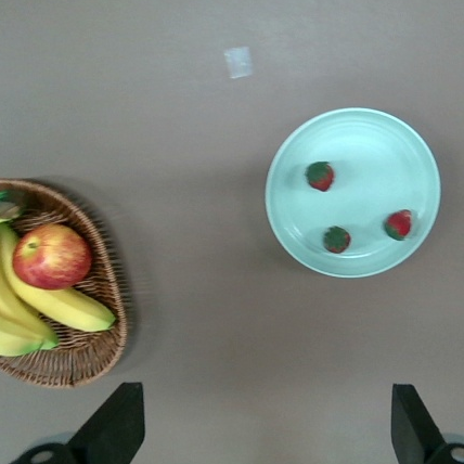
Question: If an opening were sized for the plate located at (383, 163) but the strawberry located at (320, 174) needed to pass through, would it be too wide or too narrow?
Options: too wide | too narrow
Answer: too wide

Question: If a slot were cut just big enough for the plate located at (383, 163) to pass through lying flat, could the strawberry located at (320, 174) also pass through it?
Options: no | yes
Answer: yes

